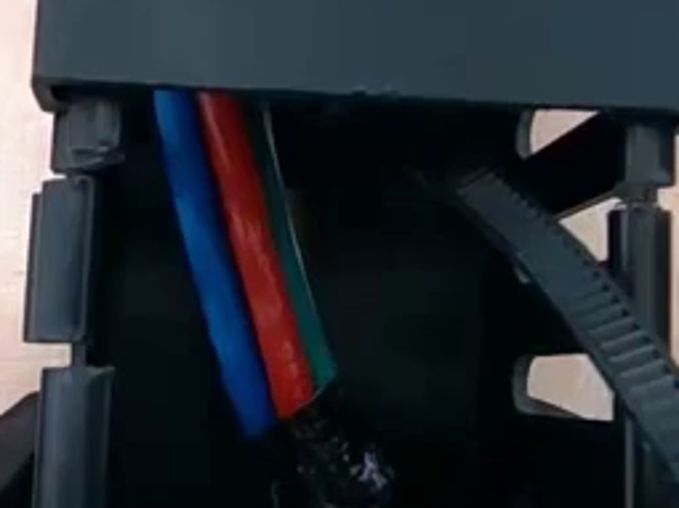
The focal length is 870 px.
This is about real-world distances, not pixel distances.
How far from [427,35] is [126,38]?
0.023 meters

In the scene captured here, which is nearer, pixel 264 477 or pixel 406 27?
pixel 406 27

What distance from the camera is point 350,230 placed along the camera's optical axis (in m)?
0.095

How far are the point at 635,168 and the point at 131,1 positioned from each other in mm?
42

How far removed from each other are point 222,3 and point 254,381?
0.037 metres

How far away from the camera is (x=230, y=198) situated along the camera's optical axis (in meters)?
0.081

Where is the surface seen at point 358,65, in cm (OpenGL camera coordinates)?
(0.1, 1.4, -6.7)

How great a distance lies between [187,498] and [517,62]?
0.180 feet

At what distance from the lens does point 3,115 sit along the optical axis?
0.107 m

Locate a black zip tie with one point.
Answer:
(637,389)

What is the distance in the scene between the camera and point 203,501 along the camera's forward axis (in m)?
0.091

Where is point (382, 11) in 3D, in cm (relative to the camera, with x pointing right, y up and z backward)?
(0.3, 1.8, -6.8)

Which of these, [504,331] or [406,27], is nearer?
[406,27]

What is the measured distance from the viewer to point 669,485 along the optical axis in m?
0.070

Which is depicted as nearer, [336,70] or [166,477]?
[336,70]

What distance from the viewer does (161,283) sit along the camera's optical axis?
90 mm

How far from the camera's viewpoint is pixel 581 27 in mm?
70

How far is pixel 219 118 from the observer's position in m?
0.079
